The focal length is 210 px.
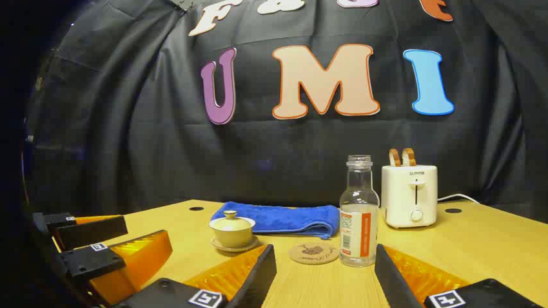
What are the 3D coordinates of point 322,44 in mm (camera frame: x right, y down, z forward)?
(161, -501, 707)

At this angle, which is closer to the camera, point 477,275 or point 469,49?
point 477,275

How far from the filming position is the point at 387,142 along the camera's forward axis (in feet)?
2.082

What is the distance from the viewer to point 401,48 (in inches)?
23.74

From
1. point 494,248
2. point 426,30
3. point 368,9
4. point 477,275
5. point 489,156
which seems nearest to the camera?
point 477,275

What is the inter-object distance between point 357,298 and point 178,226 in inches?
20.28

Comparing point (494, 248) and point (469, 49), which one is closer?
point (494, 248)

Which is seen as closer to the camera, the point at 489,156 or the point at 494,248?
the point at 494,248

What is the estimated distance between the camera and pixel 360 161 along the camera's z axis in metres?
0.307

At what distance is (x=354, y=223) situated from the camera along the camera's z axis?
0.939ft

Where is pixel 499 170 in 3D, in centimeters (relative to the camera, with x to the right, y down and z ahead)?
(88.3, 7.0, 44.7)

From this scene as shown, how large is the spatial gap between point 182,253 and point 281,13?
1081 mm

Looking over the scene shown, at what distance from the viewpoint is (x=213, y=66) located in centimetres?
80.6

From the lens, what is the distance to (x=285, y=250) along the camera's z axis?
0.396m

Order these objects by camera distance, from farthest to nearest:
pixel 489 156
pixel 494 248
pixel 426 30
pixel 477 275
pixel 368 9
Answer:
pixel 368 9 > pixel 426 30 > pixel 489 156 > pixel 494 248 > pixel 477 275

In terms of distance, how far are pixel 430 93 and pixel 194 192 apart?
3.501 ft

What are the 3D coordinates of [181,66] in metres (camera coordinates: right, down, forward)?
(-0.460, -0.447, 0.817)

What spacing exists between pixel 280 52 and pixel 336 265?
83.5cm

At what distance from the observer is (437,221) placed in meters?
0.418

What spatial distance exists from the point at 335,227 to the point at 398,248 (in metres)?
0.174

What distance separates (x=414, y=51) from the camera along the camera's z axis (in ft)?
1.916

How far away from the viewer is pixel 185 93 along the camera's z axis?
0.823 m

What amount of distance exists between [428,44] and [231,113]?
2.909 ft
